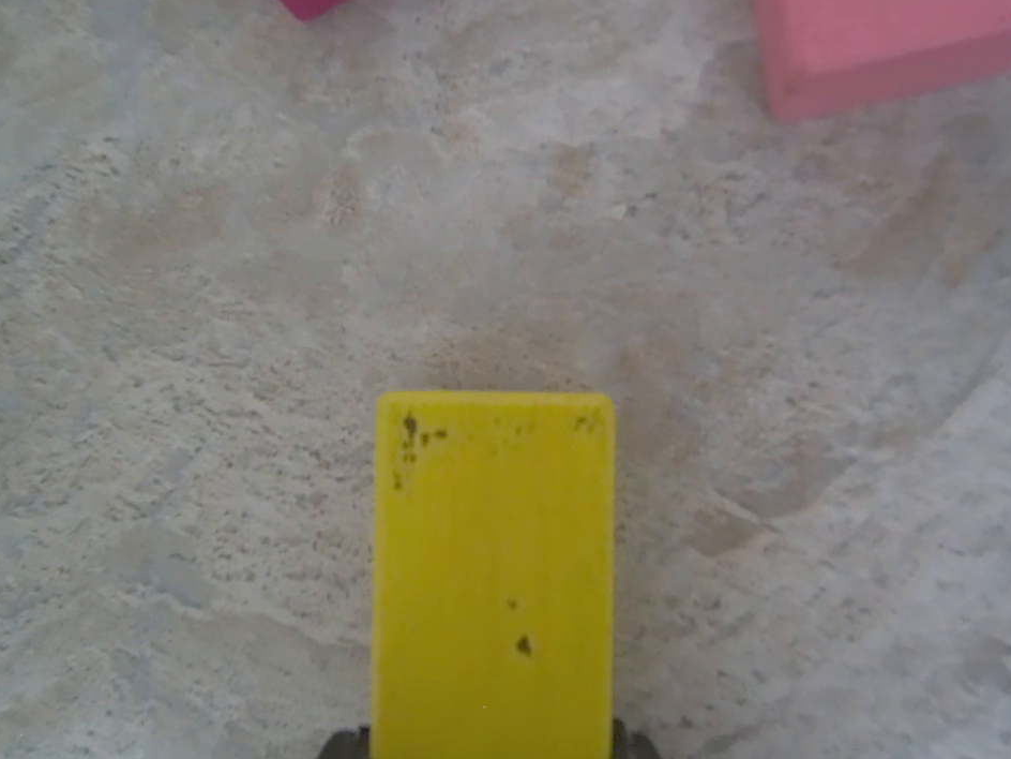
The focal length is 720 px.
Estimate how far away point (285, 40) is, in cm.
10.2
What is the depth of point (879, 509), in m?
0.085
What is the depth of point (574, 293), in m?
0.093
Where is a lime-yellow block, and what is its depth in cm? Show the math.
Location: (494, 467)
Edge pixels: (372, 678), (610, 681)
Apparent size = sqrt((610 - 372)^2 + (681 - 678)^2) = 238 px
Physical size: about 2.6 cm
Depth = focal length * physical size / apparent size = 720 * 2.6 / 238 = 7.9 cm
